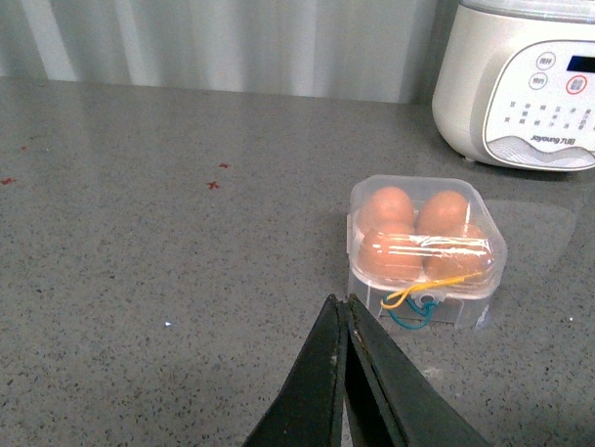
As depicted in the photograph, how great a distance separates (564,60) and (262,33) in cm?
44.9

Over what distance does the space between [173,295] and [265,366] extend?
8.9cm

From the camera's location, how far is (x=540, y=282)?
12.02 inches

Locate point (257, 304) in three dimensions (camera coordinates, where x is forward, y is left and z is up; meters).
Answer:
(0.273, 0.028, -0.057)

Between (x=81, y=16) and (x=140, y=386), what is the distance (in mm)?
678

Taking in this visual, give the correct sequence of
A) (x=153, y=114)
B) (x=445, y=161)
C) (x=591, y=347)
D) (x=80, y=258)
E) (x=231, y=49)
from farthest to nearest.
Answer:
(x=231, y=49) > (x=153, y=114) > (x=445, y=161) > (x=80, y=258) > (x=591, y=347)

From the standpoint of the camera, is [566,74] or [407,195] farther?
[566,74]

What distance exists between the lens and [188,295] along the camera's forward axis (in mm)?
277

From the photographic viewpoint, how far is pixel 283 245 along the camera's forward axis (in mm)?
332

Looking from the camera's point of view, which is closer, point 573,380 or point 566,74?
point 573,380

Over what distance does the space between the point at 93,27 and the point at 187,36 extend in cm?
16.1

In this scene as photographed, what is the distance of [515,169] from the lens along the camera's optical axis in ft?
1.580

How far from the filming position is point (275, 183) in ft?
1.387

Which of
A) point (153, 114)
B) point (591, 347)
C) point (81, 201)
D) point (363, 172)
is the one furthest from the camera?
point (153, 114)

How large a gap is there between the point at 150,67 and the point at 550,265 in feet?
2.232

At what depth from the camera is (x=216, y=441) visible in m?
0.194

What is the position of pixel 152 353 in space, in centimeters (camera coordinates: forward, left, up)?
(23.6, 8.8, -7.9)

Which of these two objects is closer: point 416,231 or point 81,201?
point 416,231

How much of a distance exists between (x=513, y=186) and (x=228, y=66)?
0.499 metres

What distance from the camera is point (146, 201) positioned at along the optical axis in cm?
38.3

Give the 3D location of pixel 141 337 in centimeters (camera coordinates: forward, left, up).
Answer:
(24.5, 9.8, -7.2)

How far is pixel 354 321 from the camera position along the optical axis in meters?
0.086

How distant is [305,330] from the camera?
255mm
